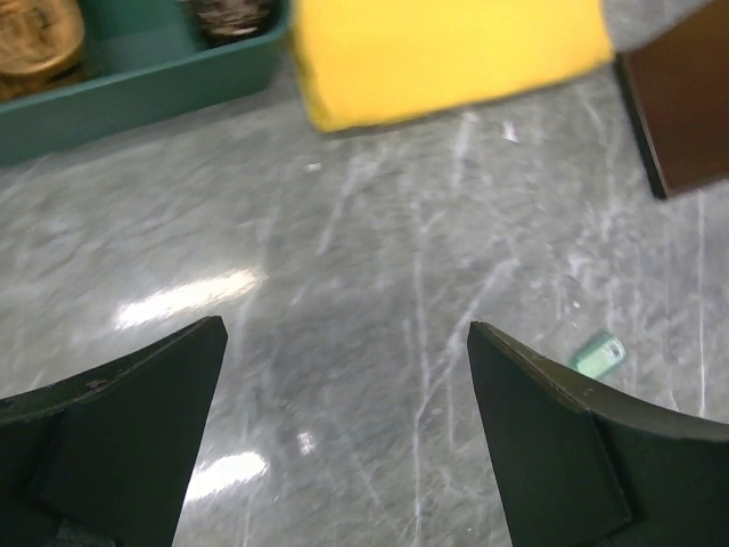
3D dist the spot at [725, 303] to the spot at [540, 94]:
274 millimeters
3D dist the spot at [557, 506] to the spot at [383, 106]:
301 millimeters
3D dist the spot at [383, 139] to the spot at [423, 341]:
166 millimeters
